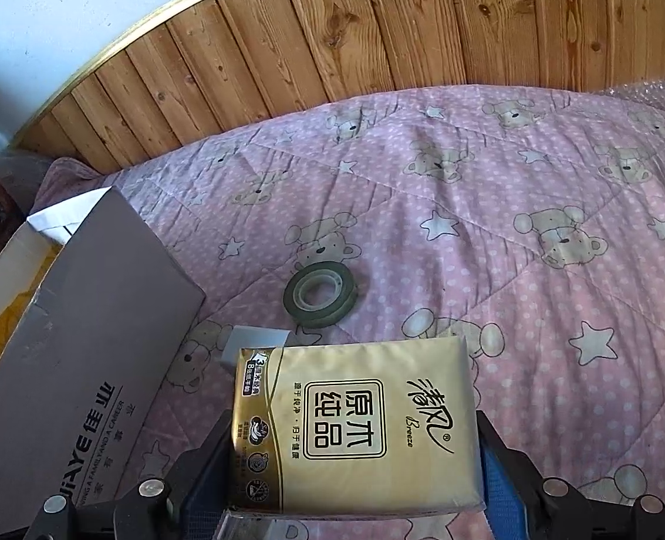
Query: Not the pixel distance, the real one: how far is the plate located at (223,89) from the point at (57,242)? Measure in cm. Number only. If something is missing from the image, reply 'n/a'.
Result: n/a
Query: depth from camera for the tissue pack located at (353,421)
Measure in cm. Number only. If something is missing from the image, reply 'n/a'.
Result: 9.2
